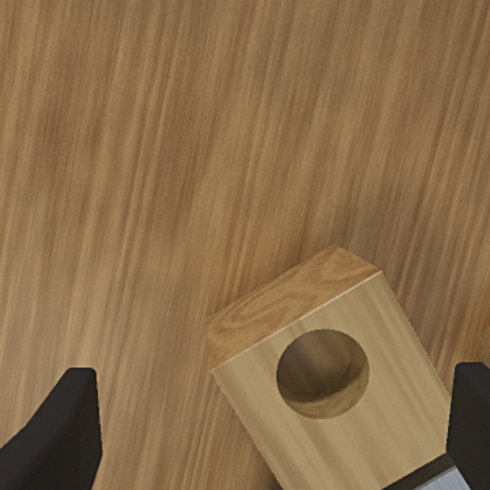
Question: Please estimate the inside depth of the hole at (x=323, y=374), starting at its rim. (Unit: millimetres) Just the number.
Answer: 24

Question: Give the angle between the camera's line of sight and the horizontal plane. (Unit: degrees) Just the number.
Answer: 80

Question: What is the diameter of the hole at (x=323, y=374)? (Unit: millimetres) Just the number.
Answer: 35

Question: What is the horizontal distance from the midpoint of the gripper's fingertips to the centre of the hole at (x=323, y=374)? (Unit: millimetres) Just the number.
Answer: 44

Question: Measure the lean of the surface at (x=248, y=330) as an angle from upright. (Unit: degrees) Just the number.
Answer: 0

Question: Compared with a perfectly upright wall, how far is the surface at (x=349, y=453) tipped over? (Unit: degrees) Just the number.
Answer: 90

